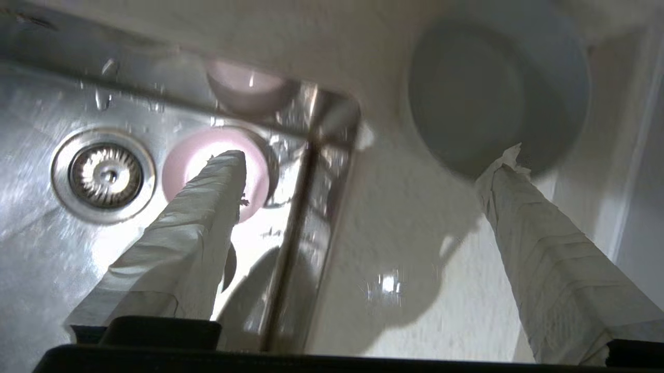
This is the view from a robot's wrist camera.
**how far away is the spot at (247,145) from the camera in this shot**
439 mm

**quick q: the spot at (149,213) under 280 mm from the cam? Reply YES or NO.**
NO

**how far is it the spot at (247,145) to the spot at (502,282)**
330 mm

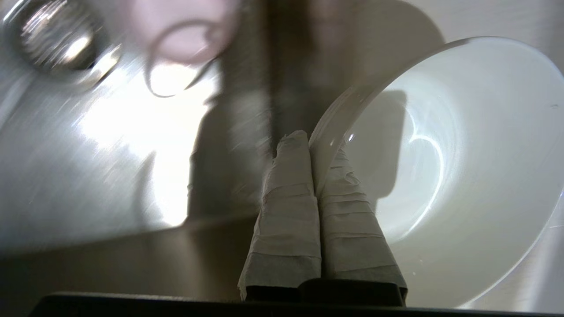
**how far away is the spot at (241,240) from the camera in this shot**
408 mm

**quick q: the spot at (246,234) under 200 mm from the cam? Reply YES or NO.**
NO

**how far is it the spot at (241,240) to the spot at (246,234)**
13 mm

